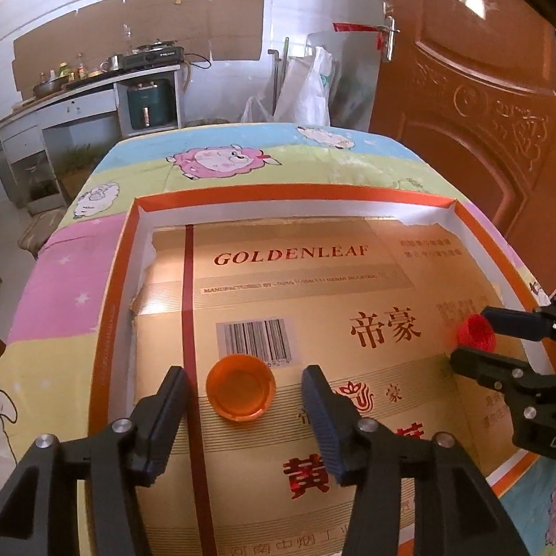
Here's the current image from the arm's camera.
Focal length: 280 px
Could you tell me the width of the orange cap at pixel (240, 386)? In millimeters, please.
30 mm
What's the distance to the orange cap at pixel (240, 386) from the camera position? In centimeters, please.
11.4 cm
